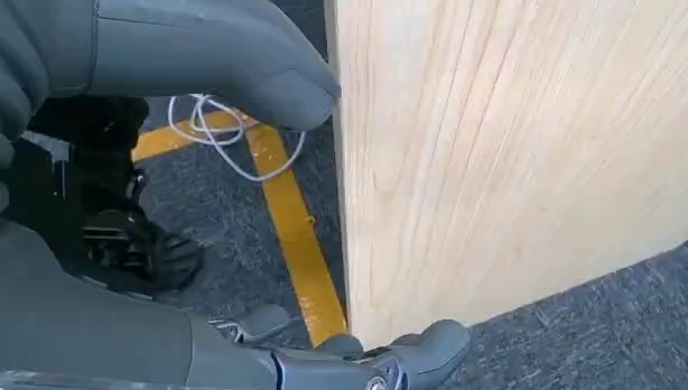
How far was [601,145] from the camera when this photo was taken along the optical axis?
35.4 cm

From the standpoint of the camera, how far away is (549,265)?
1.933 ft

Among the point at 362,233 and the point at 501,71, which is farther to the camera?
the point at 362,233

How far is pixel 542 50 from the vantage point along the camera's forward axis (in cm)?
24.2

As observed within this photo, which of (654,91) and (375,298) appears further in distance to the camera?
(375,298)

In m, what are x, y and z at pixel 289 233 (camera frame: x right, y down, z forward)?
(-0.091, 0.065, 0.808)

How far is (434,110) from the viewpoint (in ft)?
0.828

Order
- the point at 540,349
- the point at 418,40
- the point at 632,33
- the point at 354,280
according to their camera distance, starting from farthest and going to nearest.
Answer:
the point at 540,349 → the point at 354,280 → the point at 632,33 → the point at 418,40

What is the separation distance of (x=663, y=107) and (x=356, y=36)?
0.857ft

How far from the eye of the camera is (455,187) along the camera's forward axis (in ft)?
1.089

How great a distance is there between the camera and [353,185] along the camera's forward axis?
287 mm

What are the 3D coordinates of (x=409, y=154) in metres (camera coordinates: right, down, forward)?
(0.037, -0.023, 0.279)

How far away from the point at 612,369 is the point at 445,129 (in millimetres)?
600

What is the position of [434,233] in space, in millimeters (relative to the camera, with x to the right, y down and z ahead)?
(72, 31, 386)

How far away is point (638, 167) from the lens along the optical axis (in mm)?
416

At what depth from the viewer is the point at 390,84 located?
225 mm

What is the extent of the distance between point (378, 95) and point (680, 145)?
1.050ft

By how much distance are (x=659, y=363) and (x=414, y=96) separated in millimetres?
678

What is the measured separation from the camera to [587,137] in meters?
0.338

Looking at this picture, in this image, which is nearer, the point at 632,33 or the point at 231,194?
the point at 632,33

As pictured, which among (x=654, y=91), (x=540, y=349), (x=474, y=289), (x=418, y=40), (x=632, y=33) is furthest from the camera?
(x=540, y=349)

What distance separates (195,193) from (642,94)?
2.284ft

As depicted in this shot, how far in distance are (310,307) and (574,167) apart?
482 millimetres
